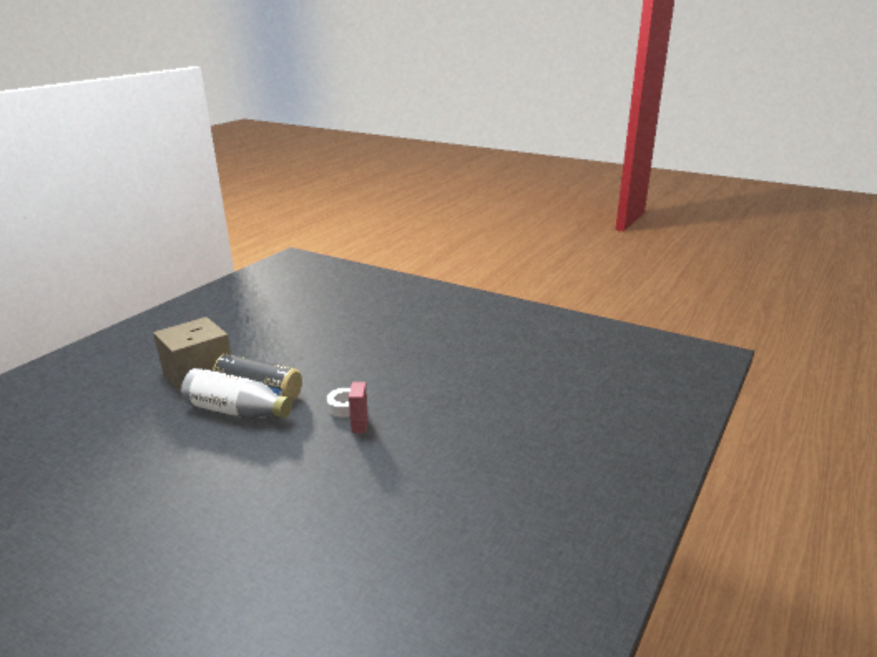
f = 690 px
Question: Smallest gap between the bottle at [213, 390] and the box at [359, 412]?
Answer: about 9 cm

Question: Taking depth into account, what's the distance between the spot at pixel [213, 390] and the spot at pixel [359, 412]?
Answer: about 22 cm

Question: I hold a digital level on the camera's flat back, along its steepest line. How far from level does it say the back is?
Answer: about 64 degrees

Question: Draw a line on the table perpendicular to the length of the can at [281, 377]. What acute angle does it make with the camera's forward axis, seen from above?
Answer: about 23 degrees

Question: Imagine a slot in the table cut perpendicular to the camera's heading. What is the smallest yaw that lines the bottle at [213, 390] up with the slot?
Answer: about 22 degrees

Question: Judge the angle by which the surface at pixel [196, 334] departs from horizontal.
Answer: about 1 degree

